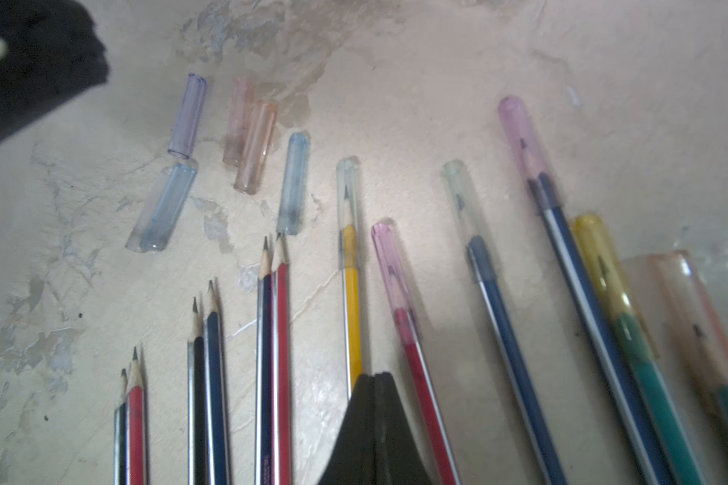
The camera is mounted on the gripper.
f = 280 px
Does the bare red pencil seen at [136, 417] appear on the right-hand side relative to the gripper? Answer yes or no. no
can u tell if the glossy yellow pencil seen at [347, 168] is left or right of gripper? left
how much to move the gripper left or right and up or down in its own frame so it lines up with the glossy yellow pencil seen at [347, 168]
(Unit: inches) left: 0.6 in / up: 2.2 in
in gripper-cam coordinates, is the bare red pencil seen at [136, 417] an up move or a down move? down
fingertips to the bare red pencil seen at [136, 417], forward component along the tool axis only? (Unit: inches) approximately 0.9 in
